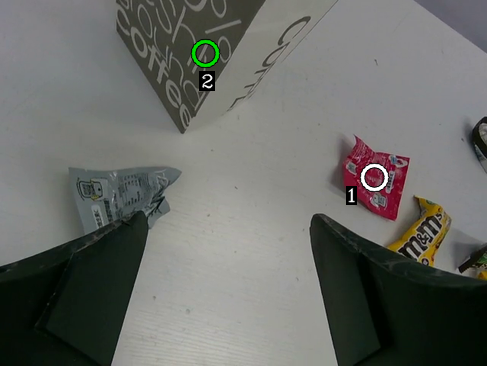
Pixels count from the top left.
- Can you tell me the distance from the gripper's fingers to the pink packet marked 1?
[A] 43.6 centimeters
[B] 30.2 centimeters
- [B] 30.2 centimeters
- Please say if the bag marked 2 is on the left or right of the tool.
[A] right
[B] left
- [B] left
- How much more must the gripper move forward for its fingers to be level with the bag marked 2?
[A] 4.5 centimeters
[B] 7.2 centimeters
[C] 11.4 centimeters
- [C] 11.4 centimeters
